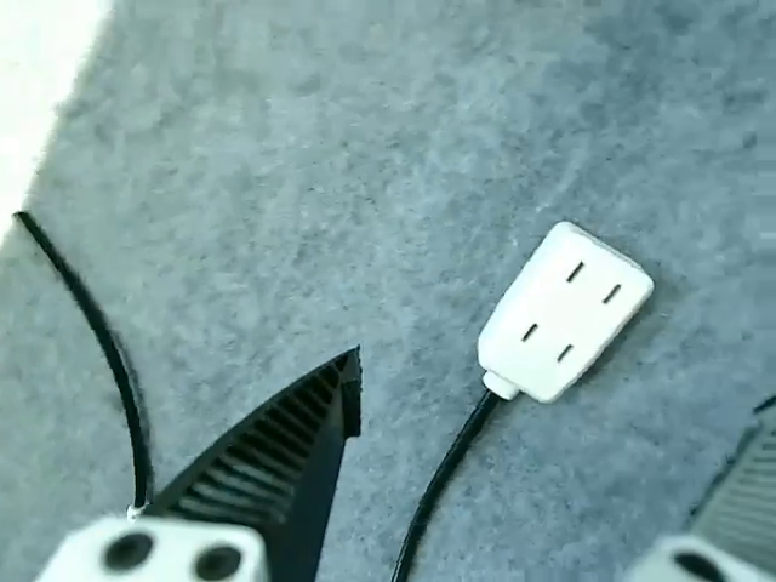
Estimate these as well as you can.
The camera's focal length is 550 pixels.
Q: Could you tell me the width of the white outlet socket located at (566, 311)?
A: Close to 3.2cm.
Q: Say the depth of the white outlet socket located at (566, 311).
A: Close to 15.4cm.
